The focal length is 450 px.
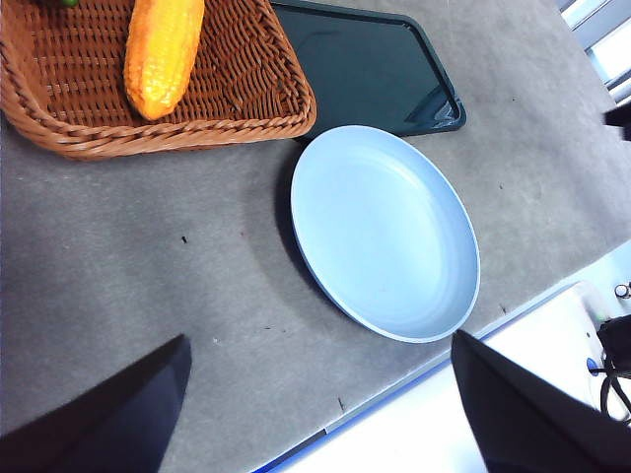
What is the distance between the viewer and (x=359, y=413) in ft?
1.069

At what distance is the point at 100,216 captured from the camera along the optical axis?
0.286 meters

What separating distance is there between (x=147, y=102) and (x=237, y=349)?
16.9cm

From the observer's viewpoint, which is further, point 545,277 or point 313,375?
point 545,277

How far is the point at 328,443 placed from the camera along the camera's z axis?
0.305 m

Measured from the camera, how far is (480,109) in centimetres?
59.2

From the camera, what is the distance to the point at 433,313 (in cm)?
38.9

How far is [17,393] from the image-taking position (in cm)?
22.9

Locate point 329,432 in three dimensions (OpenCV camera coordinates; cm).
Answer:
(0.5, 13.4, 30.9)

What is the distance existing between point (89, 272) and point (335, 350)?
0.577 feet

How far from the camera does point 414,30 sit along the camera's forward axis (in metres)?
0.572

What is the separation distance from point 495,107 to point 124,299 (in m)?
0.539

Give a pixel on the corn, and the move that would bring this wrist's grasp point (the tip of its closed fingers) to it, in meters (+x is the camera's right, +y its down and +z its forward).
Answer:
(162, 50), offset (-0.104, -0.150, 0.167)

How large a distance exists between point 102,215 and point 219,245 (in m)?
0.077

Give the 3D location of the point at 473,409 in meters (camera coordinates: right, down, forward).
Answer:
(0.036, 0.041, 0.107)

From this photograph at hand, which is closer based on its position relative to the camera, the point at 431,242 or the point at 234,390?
the point at 234,390

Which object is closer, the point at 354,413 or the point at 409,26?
the point at 354,413

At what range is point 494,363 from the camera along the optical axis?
0.099 meters
